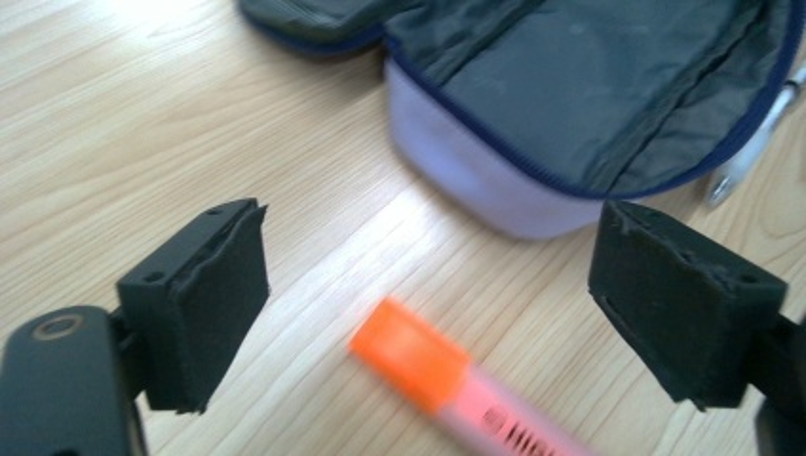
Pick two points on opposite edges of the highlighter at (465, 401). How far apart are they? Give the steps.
Real span ≈ 2.3 cm
Endpoints: (445, 427), (487, 375)
Span in pixels = √((487 - 445)² + (427 - 375)²) = 67 px
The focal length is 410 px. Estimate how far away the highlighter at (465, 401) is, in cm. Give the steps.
Depth = focal length × real span / span in pixels = 410 × 2.3 / 67 = 14.1 cm
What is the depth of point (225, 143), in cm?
19.4
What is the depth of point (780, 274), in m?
0.184
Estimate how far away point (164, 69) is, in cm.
21.0
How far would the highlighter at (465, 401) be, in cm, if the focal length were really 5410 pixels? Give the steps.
Depth = focal length × real span / span in pixels = 5410 × 2.3 / 67 = 185.7 cm
